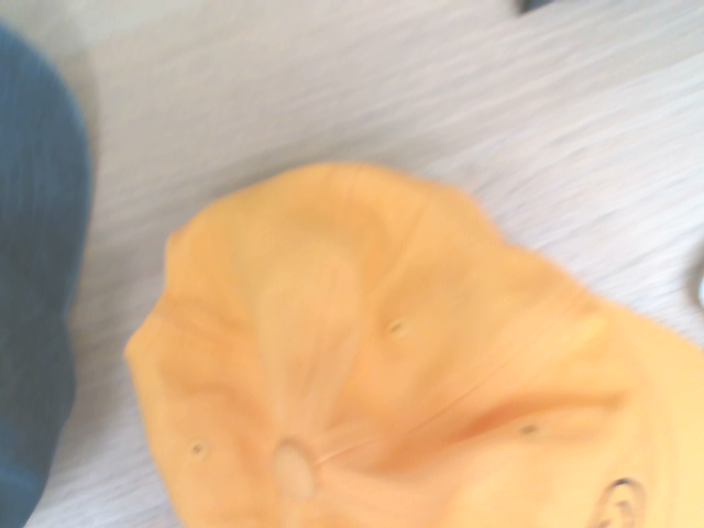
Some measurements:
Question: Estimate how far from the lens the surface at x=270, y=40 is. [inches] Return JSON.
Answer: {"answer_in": 10.9}

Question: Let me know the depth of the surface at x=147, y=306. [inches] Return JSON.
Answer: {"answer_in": 11.1}

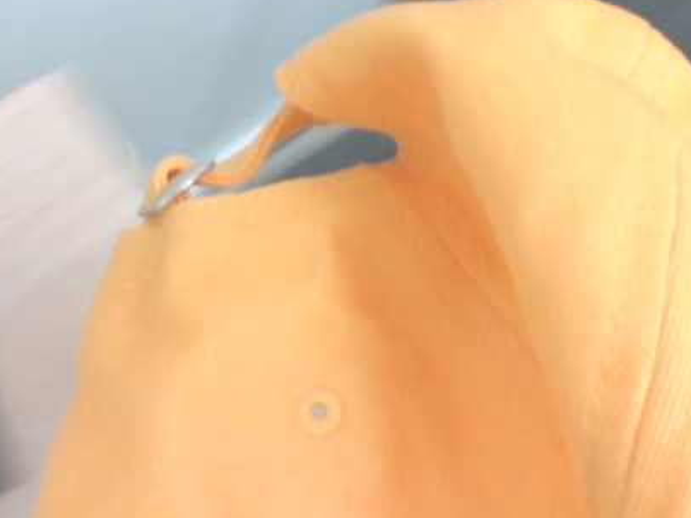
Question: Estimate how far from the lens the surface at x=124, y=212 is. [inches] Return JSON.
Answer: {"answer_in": 18.6}

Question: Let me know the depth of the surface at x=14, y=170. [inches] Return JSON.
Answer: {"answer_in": 18.2}

